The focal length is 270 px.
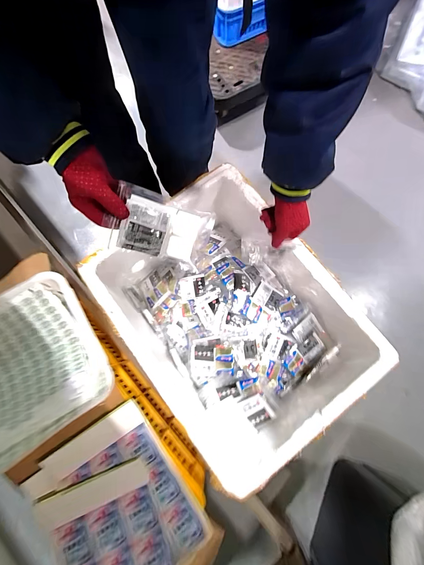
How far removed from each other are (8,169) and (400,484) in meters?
1.524

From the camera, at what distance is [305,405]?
0.609 m

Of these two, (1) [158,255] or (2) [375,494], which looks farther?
(2) [375,494]

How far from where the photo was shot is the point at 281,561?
57.4 centimetres

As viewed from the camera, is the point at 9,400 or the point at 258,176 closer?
the point at 9,400

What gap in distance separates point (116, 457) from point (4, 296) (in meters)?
0.365

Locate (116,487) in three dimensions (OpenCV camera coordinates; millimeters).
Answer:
(-212, 455, 588)

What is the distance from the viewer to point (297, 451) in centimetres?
51.9

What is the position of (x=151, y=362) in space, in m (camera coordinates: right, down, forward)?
(-0.131, 0.173, 0.575)

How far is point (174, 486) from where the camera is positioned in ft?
1.594

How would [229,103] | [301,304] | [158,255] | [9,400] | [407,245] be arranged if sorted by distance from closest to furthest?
[158,255] < [9,400] < [301,304] < [229,103] < [407,245]

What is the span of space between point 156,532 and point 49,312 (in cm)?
44.1

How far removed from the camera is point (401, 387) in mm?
828

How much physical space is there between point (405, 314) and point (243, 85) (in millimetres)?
942

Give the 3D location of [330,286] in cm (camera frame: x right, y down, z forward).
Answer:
(26.4, 0.8, 59.0)

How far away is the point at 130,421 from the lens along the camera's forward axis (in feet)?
1.684

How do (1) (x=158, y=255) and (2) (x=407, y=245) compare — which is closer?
(1) (x=158, y=255)

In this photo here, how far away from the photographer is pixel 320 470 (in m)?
0.788

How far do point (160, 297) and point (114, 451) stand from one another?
38.3 cm

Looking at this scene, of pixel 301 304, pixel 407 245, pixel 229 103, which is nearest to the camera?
pixel 301 304

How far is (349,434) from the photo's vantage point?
30.89 inches

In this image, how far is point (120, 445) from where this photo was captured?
501 millimetres

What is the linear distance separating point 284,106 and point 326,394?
0.542m
